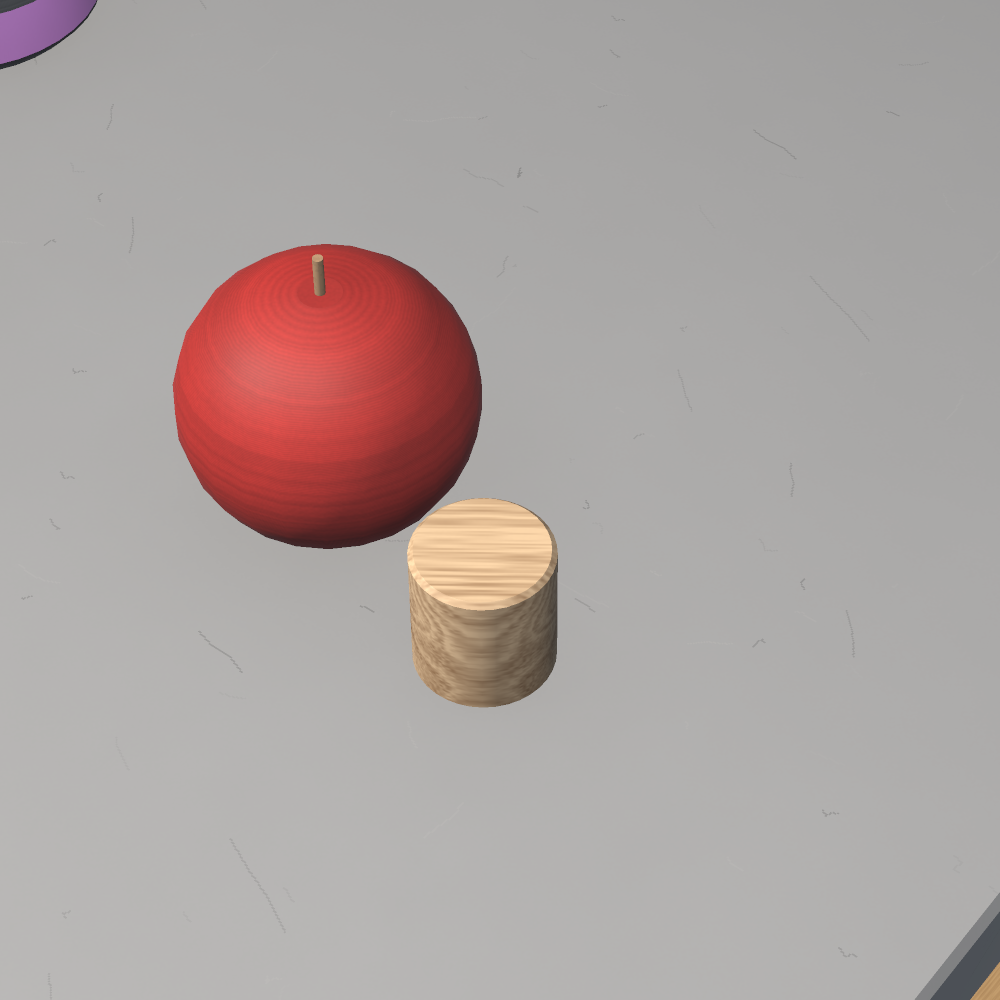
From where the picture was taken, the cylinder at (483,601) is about 603mm away.
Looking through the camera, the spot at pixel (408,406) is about 620mm away.
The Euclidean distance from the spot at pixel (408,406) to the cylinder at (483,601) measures 49mm.
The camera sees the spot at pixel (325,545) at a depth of 641mm.
